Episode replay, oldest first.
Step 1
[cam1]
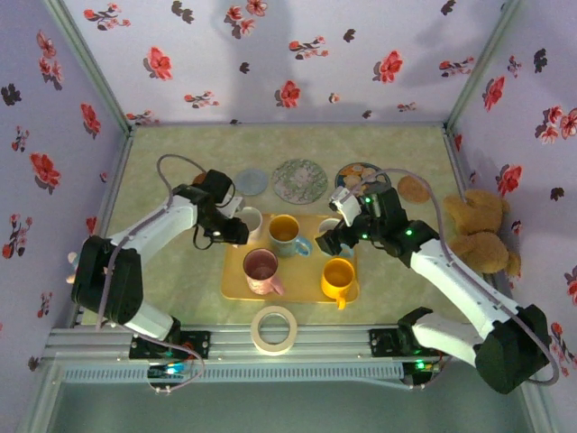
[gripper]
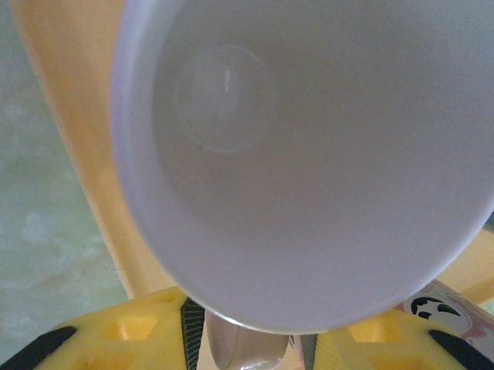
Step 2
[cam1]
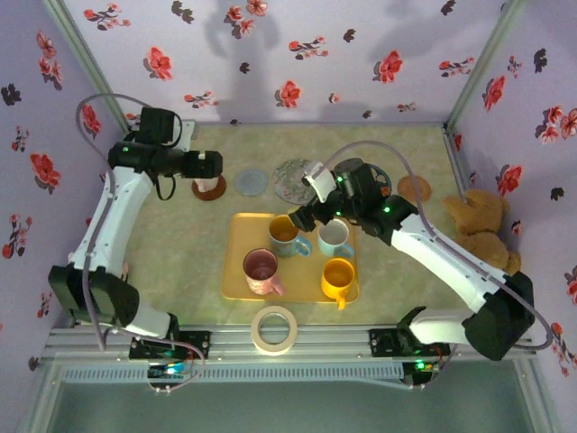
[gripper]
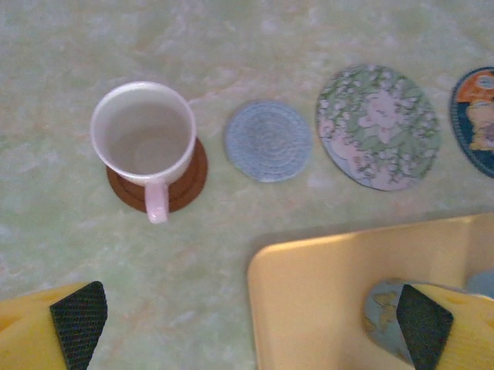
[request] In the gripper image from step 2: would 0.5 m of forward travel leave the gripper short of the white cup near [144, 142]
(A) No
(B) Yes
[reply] A
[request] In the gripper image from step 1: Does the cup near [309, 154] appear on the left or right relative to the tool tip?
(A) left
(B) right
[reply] B
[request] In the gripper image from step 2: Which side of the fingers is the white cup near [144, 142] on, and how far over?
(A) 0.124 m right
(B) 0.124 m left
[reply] B
